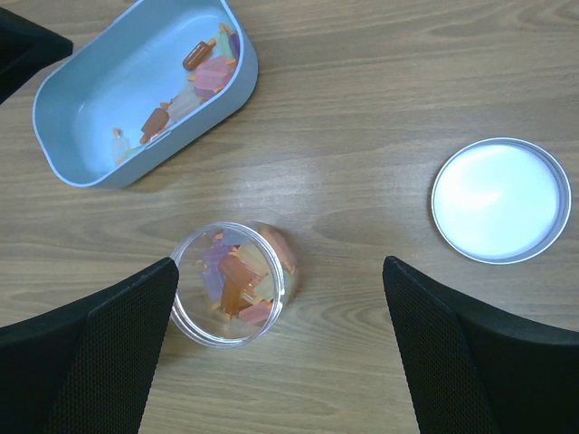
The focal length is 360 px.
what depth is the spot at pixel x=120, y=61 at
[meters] 0.306 meters
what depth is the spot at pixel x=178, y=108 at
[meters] 0.288 meters
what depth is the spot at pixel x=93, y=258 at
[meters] 0.330 meters
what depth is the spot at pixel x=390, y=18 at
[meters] 0.264 meters
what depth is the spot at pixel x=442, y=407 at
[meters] 0.091 meters
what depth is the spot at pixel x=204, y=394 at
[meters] 0.304 meters
